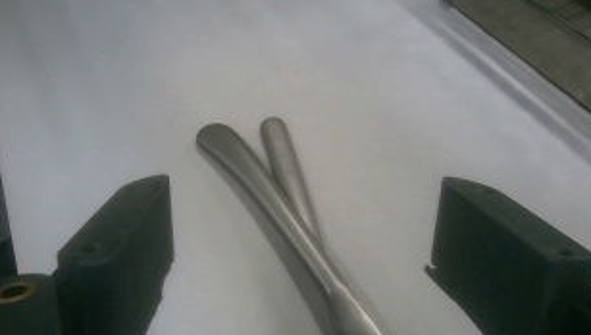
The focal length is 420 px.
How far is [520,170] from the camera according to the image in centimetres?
20.1

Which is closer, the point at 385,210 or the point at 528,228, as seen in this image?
the point at 528,228

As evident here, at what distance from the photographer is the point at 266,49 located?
0.251 metres

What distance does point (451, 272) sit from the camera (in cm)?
9.9

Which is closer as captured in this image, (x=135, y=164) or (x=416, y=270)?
(x=416, y=270)

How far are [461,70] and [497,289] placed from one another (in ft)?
0.591

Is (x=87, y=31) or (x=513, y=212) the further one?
(x=87, y=31)

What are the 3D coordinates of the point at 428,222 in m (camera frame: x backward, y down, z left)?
(-0.187, 0.024, -0.057)

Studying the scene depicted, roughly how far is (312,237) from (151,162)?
90 millimetres

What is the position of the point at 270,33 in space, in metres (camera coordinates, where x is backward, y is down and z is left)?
(-0.259, -0.082, 0.016)

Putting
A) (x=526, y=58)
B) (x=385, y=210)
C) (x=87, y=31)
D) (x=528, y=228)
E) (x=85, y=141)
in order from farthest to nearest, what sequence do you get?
(x=87, y=31)
(x=526, y=58)
(x=85, y=141)
(x=385, y=210)
(x=528, y=228)

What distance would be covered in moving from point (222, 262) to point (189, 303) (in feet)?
0.069

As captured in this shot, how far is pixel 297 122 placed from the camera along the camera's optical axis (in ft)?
0.719

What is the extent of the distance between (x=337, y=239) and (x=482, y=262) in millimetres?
97

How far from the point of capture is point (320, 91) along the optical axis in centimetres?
23.1

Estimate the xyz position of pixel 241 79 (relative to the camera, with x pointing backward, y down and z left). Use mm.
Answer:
(-237, -50, 31)

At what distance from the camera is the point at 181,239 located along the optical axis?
0.183 m

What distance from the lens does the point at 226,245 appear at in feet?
0.594

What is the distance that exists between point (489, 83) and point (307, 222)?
129mm

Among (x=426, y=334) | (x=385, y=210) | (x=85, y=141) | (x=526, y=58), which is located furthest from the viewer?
(x=526, y=58)

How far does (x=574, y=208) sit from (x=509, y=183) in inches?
1.08

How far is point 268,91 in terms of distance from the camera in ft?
0.759

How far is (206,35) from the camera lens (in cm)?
25.9
